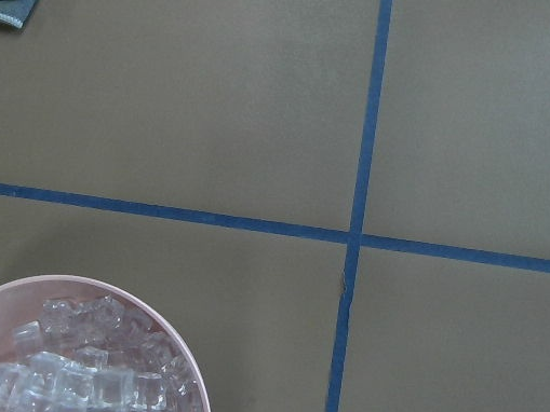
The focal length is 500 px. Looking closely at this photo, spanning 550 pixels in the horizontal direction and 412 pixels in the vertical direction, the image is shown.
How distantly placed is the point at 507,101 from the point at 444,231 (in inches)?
4.74

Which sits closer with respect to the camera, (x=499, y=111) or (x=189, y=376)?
(x=189, y=376)

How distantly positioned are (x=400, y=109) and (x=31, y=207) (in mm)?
322

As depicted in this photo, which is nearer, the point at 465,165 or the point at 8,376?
the point at 8,376

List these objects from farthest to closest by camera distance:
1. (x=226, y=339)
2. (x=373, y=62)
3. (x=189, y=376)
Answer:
1. (x=373, y=62)
2. (x=226, y=339)
3. (x=189, y=376)

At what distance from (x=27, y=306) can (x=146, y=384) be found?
0.103m

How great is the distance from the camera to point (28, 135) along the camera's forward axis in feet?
1.400

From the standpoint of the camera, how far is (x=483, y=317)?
15.77 inches

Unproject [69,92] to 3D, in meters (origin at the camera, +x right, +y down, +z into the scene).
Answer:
(-0.179, -0.099, 0.431)

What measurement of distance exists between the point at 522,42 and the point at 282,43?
20.0 centimetres

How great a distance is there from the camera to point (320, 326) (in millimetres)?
401

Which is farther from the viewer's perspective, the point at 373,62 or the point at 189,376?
the point at 373,62

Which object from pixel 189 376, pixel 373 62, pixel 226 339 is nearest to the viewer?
pixel 189 376

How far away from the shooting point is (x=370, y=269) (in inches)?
16.02

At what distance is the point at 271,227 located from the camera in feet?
1.355

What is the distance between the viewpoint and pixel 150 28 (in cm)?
43.8

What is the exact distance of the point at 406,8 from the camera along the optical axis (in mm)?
437

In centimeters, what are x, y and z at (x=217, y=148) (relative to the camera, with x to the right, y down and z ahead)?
(-4.9, -4.9, 42.3)

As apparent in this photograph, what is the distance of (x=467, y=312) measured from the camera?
401 millimetres

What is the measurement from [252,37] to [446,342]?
30.0cm

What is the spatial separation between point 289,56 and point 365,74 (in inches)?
2.63

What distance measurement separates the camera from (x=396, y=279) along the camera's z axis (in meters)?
0.405

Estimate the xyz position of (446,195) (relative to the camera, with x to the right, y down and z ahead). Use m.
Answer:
(0.140, -0.008, 0.414)
